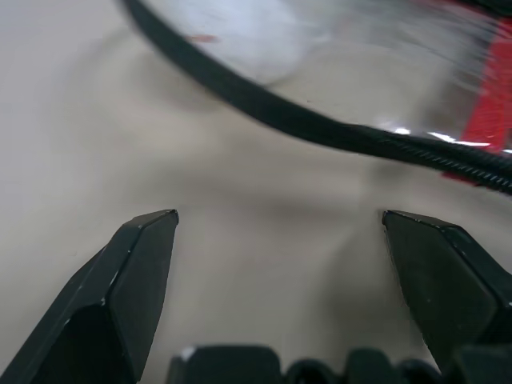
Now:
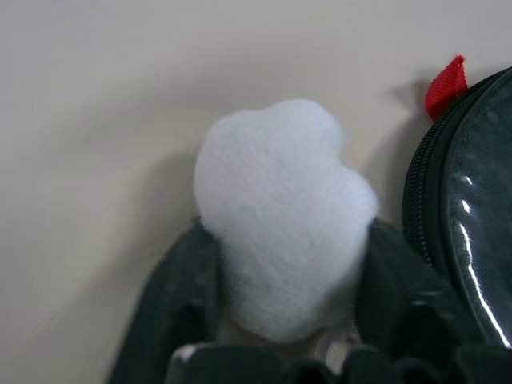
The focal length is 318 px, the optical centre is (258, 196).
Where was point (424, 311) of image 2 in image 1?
on the gripper
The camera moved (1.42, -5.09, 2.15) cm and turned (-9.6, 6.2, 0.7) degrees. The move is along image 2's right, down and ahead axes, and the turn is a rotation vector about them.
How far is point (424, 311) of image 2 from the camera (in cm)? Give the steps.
In image 1: it moves with the camera, so can't triangulate
Estimated depth ~ 6.5 cm
